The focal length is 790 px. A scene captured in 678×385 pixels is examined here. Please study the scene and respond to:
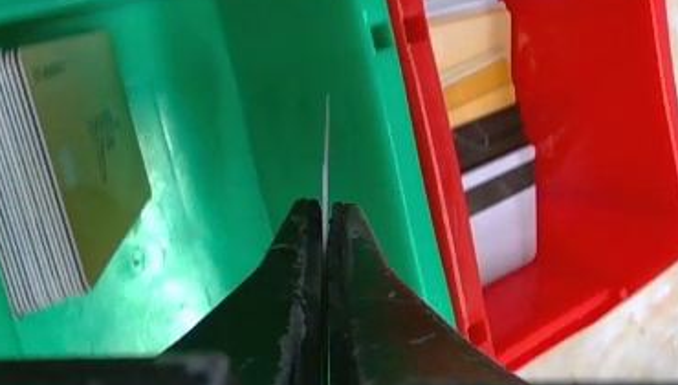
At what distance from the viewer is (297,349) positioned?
8.3 cm

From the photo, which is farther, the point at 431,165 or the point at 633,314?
the point at 633,314

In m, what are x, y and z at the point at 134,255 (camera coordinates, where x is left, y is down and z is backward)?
(0.065, 0.020, -0.251)

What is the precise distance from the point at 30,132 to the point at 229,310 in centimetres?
8.4

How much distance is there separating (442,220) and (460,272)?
0.054ft

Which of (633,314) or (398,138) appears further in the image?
(633,314)

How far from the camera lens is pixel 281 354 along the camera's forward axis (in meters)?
0.080

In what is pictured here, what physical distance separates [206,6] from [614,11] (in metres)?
0.144

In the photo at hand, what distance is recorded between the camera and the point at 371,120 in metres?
0.210

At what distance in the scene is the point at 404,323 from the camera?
0.090m

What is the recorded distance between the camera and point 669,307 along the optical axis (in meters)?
0.421

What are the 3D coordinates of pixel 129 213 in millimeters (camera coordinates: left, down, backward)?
(57, 5, -217)

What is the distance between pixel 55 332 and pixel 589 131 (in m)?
0.204

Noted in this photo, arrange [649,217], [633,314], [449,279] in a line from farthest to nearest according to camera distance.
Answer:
[633,314]
[649,217]
[449,279]

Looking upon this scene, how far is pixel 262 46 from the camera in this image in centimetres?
24.1

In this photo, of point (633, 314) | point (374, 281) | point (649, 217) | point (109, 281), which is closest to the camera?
point (374, 281)

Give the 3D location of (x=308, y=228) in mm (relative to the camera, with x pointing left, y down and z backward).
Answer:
(5, 6, -130)

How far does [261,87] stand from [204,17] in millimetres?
32

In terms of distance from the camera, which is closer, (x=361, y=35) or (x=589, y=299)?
(x=361, y=35)

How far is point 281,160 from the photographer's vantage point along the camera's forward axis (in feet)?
0.839

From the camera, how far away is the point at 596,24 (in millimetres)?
285

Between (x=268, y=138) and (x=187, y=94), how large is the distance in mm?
30

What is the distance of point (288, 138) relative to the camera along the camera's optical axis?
0.810 feet
